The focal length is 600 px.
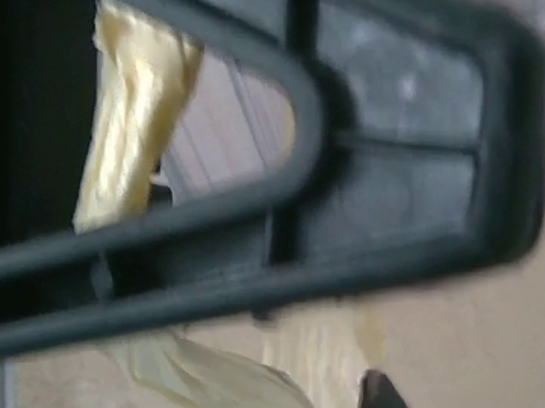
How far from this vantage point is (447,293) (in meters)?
0.58

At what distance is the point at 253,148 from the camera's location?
75.8cm

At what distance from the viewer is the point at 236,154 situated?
755mm

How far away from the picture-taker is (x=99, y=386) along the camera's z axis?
62.7 cm

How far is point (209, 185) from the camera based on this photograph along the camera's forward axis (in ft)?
2.50

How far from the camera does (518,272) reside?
57.3 centimetres
